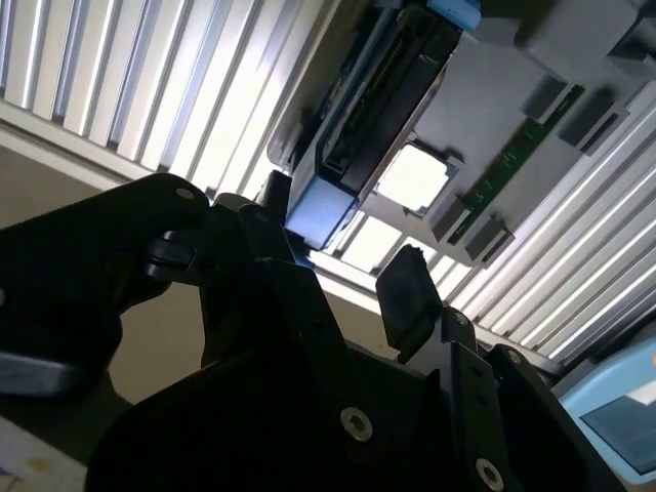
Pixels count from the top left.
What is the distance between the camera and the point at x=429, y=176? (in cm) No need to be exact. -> Depth: 30 cm.
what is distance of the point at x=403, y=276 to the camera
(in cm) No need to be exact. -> Its depth is about 15 cm.
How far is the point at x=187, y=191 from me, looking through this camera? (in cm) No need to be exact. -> It's 10 cm away.
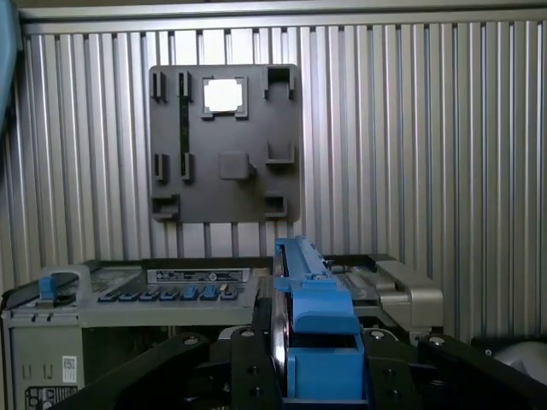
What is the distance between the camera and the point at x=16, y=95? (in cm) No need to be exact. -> Depth: 48 cm.
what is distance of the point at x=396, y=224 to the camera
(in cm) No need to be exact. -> Its depth is about 48 cm.
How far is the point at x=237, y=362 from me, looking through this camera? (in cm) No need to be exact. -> It's 9 cm away.
